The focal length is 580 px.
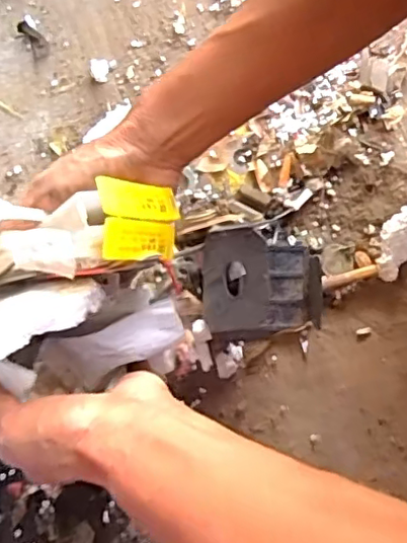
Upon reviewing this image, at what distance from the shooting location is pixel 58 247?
12.11 inches

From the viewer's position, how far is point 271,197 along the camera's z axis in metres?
0.48

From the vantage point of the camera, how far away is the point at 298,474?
28.4 centimetres

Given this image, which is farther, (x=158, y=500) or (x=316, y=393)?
(x=316, y=393)

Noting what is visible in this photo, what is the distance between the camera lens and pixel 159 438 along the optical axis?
317 millimetres

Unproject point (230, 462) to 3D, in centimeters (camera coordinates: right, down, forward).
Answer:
(1.4, 8.2, 29.8)

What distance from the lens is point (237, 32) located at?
1.043 ft

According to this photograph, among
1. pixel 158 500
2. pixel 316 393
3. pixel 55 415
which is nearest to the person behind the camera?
pixel 158 500

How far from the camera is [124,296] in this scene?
41.4cm

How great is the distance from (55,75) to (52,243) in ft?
0.88

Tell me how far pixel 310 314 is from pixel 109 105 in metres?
0.25

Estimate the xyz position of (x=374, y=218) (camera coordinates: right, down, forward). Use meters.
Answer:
(0.145, -0.046, 0.487)

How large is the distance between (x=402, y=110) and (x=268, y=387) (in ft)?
0.84

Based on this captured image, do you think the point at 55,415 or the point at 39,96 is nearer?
the point at 55,415

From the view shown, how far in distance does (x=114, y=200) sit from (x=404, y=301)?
274 millimetres

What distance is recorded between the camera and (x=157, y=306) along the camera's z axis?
405mm

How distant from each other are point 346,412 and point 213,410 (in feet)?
0.34

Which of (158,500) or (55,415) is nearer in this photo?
(158,500)

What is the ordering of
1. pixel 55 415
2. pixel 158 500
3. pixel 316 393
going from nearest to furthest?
pixel 158 500 → pixel 55 415 → pixel 316 393

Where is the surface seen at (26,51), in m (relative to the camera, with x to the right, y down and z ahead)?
(-0.161, -0.201, 0.520)

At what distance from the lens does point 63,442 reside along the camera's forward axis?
1.077 ft

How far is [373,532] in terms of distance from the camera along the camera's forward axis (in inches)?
9.55

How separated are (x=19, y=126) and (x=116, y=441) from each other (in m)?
0.31
